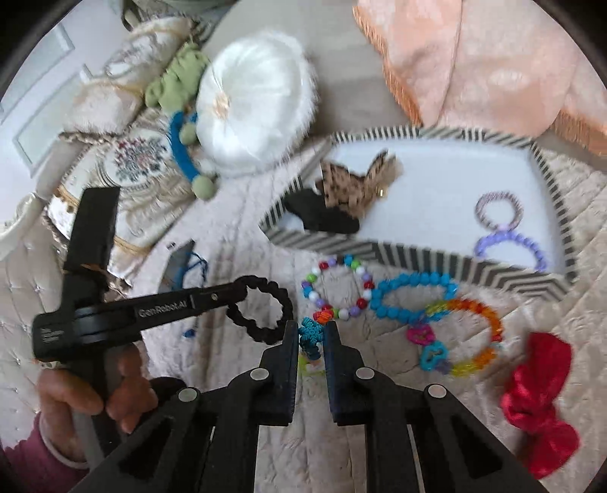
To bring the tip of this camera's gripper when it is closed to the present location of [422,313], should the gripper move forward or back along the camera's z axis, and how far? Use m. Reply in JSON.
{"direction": "forward", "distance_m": 0.038}

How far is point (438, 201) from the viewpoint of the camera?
22.5cm

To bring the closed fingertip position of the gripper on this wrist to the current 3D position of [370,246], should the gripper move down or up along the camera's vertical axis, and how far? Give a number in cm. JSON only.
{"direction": "up", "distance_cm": 5.6}

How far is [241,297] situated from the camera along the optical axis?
0.683 feet

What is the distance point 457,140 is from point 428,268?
22.5 centimetres

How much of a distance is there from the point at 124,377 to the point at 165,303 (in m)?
0.067

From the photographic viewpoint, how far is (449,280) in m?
0.172

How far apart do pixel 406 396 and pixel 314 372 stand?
0.406 ft

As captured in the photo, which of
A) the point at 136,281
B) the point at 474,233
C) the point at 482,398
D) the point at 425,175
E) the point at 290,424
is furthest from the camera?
the point at 136,281

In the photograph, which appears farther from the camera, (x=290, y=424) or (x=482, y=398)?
(x=290, y=424)

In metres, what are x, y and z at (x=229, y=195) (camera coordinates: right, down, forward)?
(-0.169, -0.164, 0.485)

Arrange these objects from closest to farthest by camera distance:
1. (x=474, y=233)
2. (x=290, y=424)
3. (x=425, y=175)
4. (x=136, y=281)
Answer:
1. (x=290, y=424)
2. (x=474, y=233)
3. (x=425, y=175)
4. (x=136, y=281)

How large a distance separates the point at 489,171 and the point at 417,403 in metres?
0.303

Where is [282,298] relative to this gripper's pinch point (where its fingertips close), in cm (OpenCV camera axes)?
(-2.3, -0.8, 9.6)

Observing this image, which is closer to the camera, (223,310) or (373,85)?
(223,310)

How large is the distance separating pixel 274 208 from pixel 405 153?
213 millimetres

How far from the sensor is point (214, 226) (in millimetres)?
423

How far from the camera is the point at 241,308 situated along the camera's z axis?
26.0 cm

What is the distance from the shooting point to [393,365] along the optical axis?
157mm

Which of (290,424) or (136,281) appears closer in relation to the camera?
(290,424)

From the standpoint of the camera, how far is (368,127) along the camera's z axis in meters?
0.443

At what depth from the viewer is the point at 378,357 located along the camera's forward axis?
0.544 feet

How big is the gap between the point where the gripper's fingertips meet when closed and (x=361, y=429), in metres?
0.088

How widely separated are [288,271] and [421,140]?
0.276 m

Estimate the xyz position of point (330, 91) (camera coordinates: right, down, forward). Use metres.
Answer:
(0.056, -0.398, 0.411)

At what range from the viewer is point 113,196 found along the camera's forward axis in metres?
0.107

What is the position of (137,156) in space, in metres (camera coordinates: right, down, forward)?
(-0.501, -0.336, 0.506)
